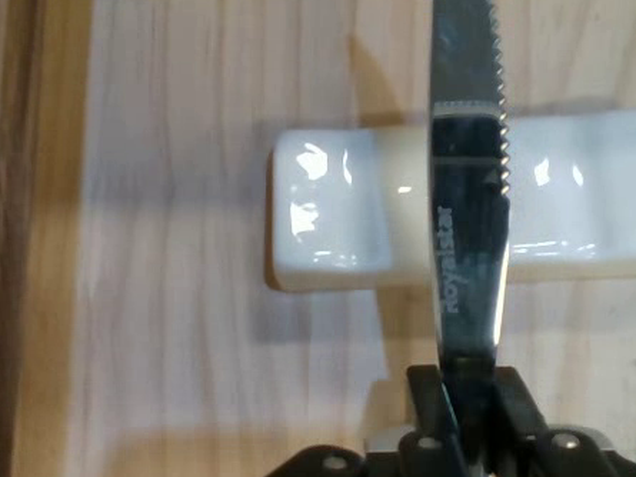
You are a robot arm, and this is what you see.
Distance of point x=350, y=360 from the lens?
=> 25.3 centimeters or so.
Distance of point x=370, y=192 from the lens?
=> 24.6 centimeters or so.
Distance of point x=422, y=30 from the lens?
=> 27.8 centimeters or so.
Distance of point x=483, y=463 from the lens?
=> 17.1 centimeters or so.
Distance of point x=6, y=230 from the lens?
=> 15.3 centimeters or so.
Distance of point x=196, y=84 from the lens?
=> 27.9 centimeters or so.
